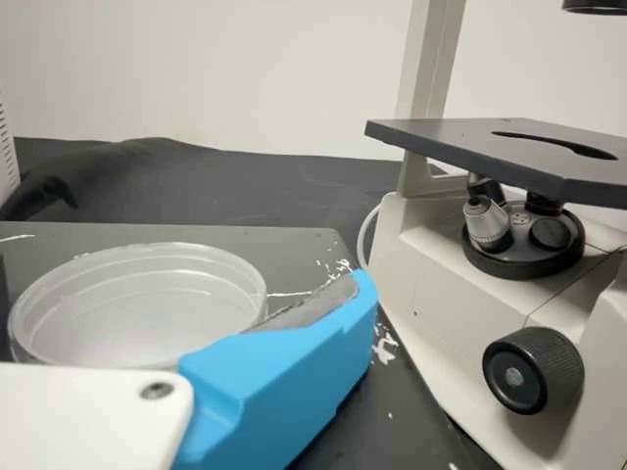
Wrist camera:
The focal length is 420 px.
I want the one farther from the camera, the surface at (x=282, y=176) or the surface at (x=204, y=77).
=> The farther one is the surface at (x=204, y=77).
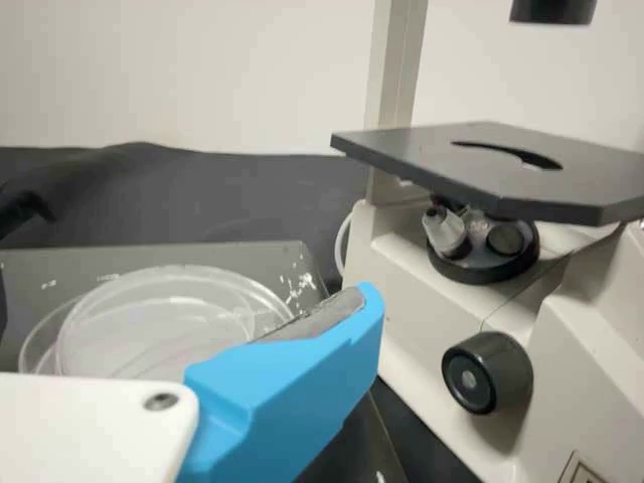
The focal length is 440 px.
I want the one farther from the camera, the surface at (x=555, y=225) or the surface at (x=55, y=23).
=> The farther one is the surface at (x=55, y=23).
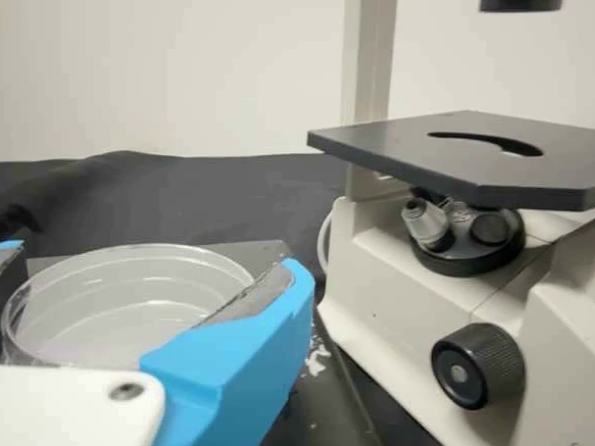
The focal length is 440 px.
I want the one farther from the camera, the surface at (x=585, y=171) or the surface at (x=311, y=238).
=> The farther one is the surface at (x=311, y=238).
